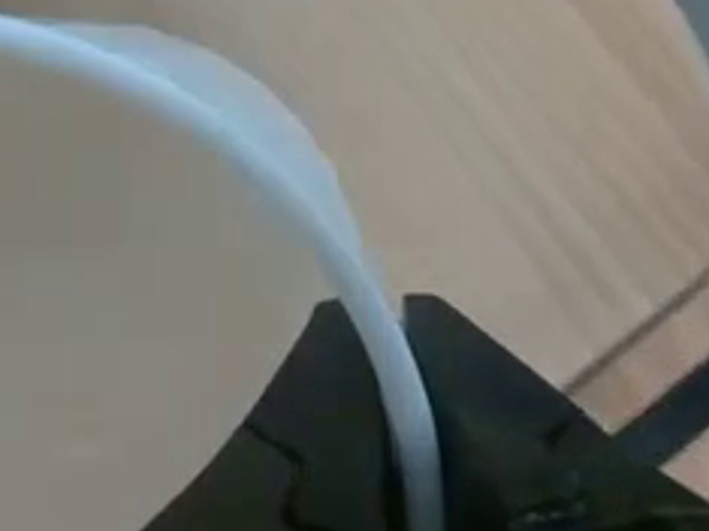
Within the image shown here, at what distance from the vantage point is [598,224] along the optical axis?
0.211 metres

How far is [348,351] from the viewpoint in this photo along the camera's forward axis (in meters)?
0.092

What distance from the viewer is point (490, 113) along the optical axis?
0.200 metres

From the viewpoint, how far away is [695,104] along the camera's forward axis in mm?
213

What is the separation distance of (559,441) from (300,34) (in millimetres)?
126

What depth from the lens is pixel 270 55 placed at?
18.4 cm

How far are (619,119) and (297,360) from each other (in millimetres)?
139

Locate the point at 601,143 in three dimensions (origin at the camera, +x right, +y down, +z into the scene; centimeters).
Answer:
(5.1, -2.6, 20.8)

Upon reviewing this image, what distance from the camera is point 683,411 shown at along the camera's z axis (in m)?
0.186

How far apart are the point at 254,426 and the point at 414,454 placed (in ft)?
0.047

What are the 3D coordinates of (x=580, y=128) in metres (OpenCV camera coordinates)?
(0.046, -0.029, 0.206)

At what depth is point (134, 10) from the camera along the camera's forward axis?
0.175 meters

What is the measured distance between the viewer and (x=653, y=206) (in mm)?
215

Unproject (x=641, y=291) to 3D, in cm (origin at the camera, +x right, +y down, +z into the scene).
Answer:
(6.1, 0.5, 21.7)

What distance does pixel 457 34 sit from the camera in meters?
0.195
